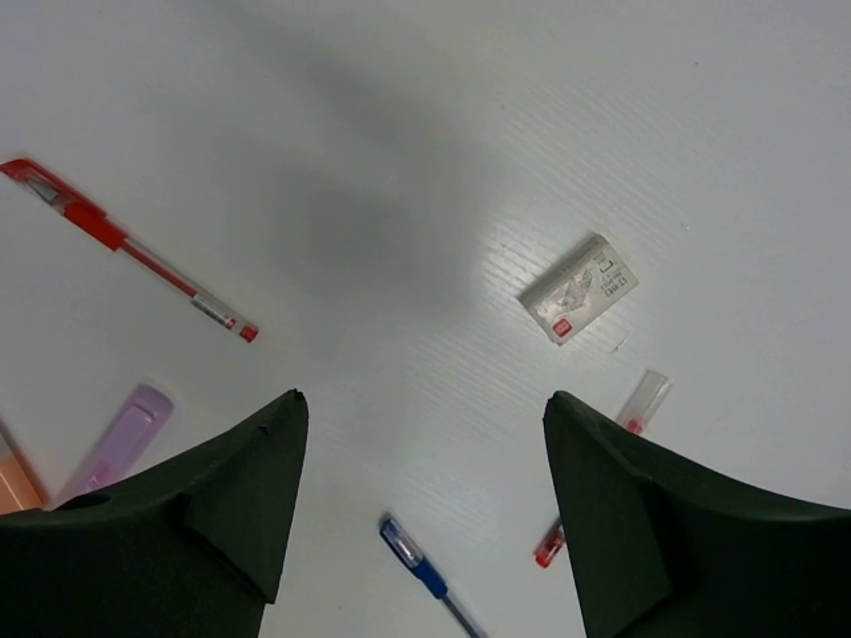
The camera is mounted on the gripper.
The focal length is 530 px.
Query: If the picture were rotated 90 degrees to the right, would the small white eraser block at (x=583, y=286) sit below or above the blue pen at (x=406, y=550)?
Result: Below.
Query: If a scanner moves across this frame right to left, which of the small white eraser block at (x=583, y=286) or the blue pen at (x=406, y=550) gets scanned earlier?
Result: The small white eraser block.
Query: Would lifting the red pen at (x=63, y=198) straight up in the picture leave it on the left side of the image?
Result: Yes.
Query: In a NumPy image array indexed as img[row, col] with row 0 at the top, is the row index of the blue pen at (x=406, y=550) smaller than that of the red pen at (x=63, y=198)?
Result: No.
